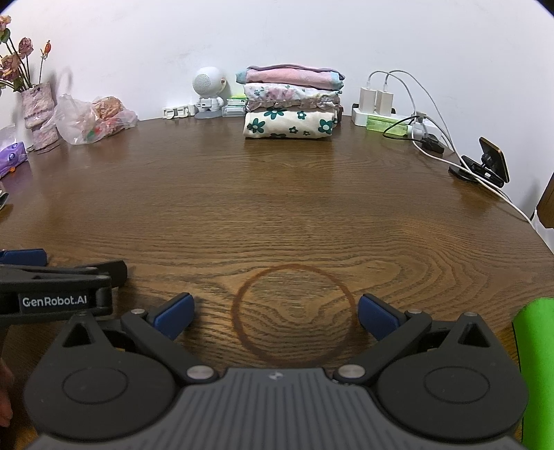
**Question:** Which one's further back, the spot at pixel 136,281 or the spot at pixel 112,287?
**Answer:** the spot at pixel 136,281

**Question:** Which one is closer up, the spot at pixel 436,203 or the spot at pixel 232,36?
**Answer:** the spot at pixel 436,203

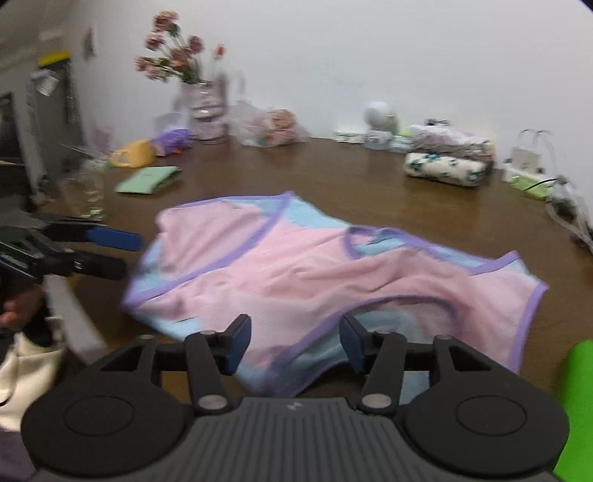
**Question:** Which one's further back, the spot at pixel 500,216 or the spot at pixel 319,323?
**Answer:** the spot at pixel 500,216

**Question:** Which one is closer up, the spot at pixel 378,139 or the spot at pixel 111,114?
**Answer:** the spot at pixel 378,139

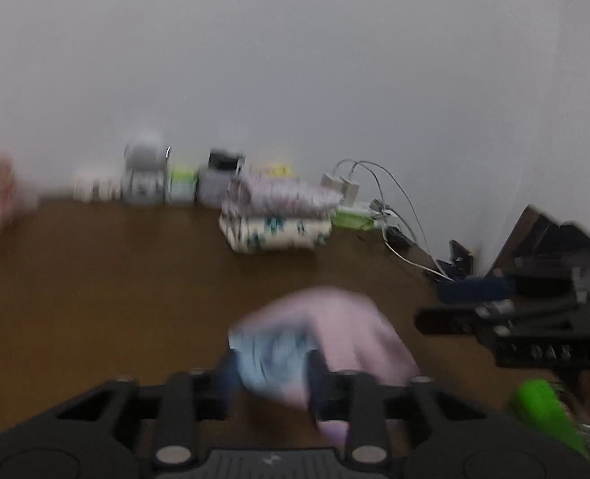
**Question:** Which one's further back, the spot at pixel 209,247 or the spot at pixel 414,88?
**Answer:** the spot at pixel 414,88

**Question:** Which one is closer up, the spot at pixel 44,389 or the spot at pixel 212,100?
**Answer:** the spot at pixel 44,389

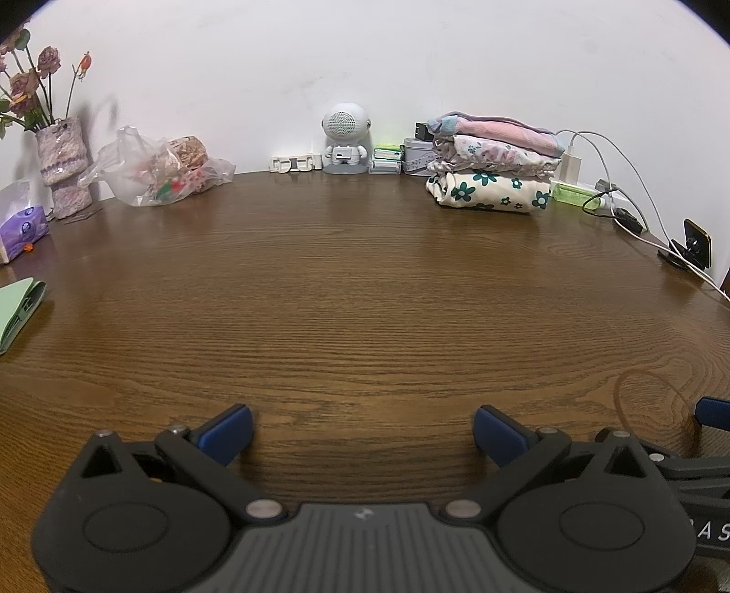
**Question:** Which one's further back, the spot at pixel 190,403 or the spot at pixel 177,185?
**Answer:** the spot at pixel 177,185

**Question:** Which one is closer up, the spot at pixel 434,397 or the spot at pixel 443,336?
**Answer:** the spot at pixel 434,397

